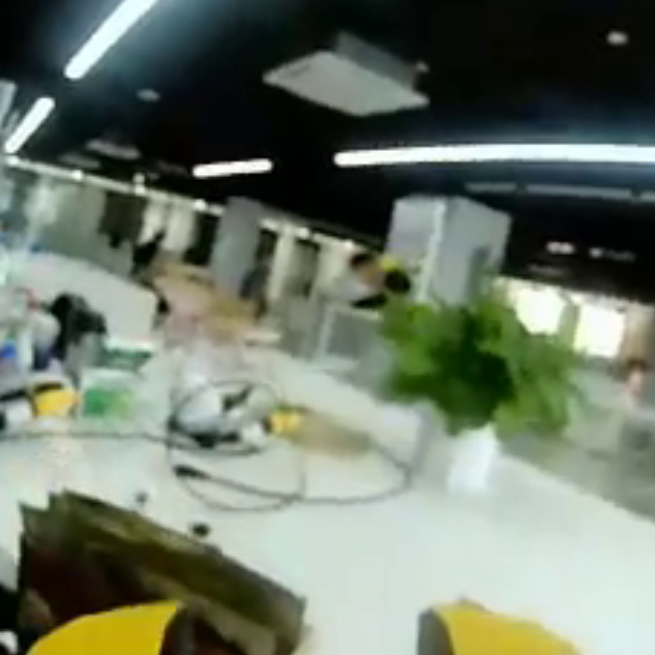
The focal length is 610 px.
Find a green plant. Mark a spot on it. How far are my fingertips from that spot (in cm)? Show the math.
Where the fingertips would meet: at (341, 587), depth ≈ 12.8 cm
Green plant: at (466, 362), depth ≈ 89.7 cm
Ahead = object depth − fingertip depth = 89.7 − 12.8 = 76.9 cm
Right of the fingertips ≈ 25.3 cm
Down from the fingertips ≈ -1.8 cm
Total distance = √(ahead² + right² + down²) = √(76.9² + 25.3² + (-1.8)²) = 81.0 cm
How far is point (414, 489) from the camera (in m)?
0.932
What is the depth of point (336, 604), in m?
0.527
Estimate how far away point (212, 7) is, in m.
3.661
